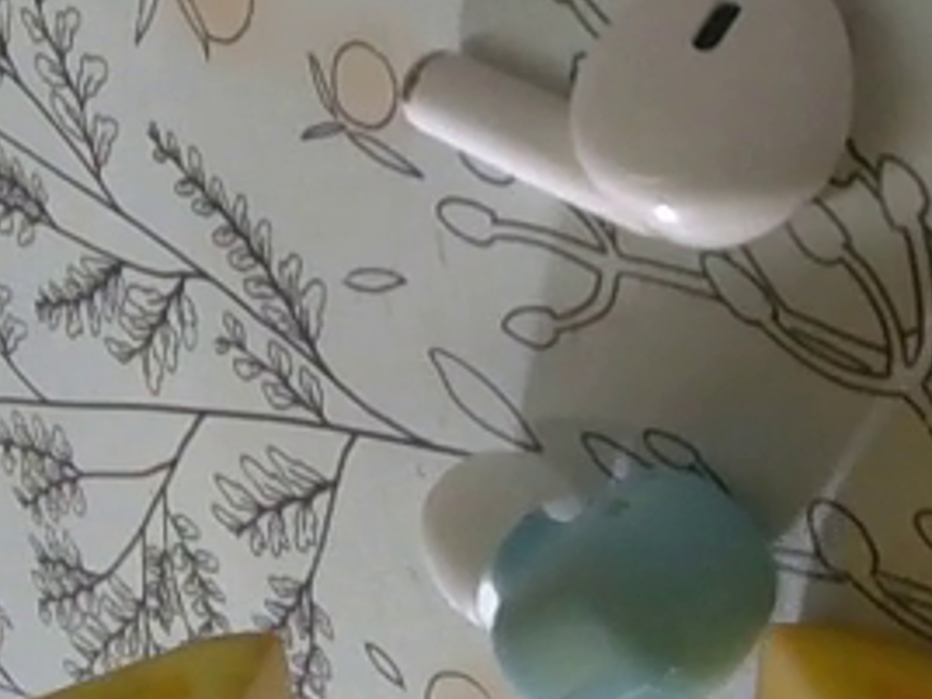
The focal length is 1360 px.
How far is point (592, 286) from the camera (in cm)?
9.5
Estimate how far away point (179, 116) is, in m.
0.12
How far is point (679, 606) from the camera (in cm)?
8.7
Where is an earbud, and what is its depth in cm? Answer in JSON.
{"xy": [697, 130], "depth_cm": 7.3}
